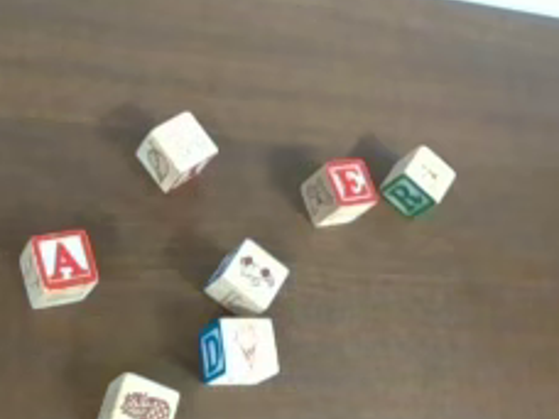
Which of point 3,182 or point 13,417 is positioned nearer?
point 13,417

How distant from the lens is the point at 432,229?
56.5 cm

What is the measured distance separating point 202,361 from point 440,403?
0.523 feet

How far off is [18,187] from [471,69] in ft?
1.247

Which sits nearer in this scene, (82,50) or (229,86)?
(82,50)

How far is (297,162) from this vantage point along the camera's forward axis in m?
0.534

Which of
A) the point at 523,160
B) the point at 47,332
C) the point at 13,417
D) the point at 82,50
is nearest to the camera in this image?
the point at 13,417

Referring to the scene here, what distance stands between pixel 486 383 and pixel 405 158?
15.4 centimetres

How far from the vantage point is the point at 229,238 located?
484 millimetres

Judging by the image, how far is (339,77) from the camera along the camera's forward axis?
587 mm

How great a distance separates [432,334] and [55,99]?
0.279 metres

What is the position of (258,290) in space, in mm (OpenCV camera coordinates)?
(-13, 45, 441)

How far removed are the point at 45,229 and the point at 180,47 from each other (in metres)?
0.168

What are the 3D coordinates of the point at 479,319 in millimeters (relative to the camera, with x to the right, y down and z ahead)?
(128, 73, 550)

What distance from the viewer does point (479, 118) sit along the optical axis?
63.7cm

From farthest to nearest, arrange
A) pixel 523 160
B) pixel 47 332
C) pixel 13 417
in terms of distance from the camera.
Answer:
pixel 523 160 > pixel 47 332 > pixel 13 417

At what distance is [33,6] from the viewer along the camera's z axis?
1.605 ft

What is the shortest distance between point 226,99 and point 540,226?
0.253 m

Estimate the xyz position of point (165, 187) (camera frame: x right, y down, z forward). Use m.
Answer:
(-0.069, -0.013, 0.471)

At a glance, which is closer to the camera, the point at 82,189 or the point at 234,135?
the point at 82,189

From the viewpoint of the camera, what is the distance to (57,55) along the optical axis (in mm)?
482

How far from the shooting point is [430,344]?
52.1 centimetres

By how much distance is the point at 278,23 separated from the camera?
1.911 feet
